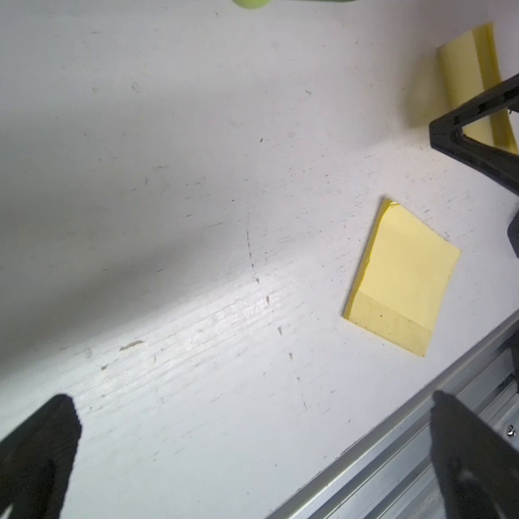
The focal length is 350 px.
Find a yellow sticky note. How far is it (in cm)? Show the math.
Location: (407, 265)
Endpoints: (382, 337), (422, 222)
Apparent span = √((422 − 382)² + (337 − 222)²) = 122 px
Physical span ≈ 7.7 cm
Distance = focal length × physical span ÷ apparent span = 350 × 7.7 ÷ 122 = 22.1 cm
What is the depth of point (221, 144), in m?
0.17
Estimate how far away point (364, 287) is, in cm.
21.8
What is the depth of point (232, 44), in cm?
17.6
